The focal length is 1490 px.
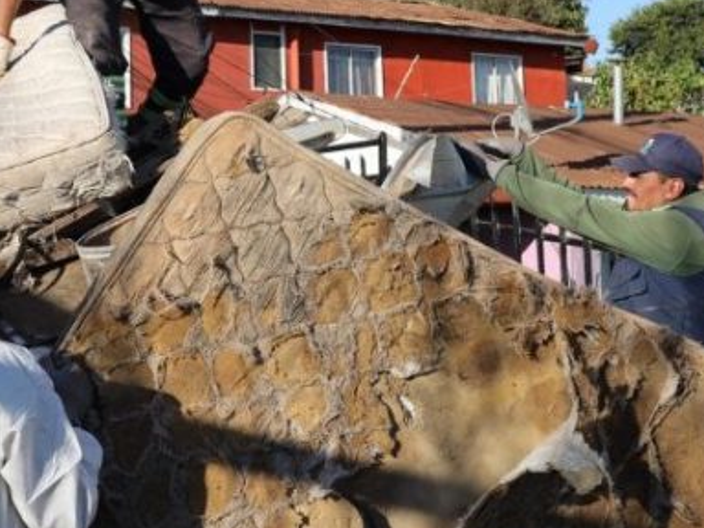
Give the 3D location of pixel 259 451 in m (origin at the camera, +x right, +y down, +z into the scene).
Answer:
(-0.19, 0.39, 3.08)

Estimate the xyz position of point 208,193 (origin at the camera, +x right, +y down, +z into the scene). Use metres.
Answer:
(-0.31, -0.15, 3.20)

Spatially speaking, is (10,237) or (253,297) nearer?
(253,297)

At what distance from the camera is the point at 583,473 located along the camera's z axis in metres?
3.08

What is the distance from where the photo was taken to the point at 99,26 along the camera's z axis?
16.7 feet

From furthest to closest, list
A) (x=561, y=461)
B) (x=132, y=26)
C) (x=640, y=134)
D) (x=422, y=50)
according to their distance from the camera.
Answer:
(x=422, y=50) > (x=640, y=134) > (x=132, y=26) > (x=561, y=461)

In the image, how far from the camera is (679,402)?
341 cm

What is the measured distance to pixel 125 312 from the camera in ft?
10.3

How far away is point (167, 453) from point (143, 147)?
7.52ft

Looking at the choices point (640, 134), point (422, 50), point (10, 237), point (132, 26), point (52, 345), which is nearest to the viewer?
point (52, 345)

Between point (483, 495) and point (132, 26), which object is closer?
point (483, 495)

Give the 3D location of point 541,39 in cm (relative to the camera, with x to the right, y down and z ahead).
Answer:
(307, -369, 2491)

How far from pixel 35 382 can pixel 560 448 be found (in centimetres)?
110

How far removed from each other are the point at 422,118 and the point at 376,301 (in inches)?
317

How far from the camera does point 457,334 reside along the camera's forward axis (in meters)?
3.17

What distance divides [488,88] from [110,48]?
2019 cm

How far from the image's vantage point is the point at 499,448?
123 inches

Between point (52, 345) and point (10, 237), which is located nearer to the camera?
point (52, 345)

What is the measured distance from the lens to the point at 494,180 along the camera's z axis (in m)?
4.94

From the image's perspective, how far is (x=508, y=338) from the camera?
3.19 metres

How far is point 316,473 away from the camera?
3041 mm

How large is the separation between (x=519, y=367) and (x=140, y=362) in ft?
2.60

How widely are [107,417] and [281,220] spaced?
56 cm
